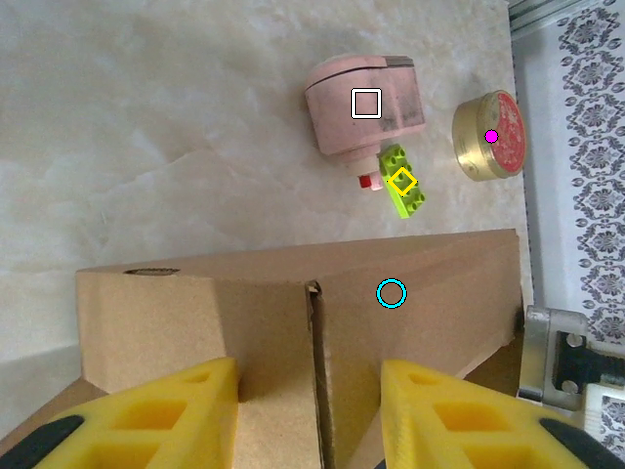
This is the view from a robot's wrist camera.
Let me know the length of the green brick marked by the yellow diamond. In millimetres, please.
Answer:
Approximately 65 mm.
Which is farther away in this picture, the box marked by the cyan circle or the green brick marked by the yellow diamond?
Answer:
The green brick is further.
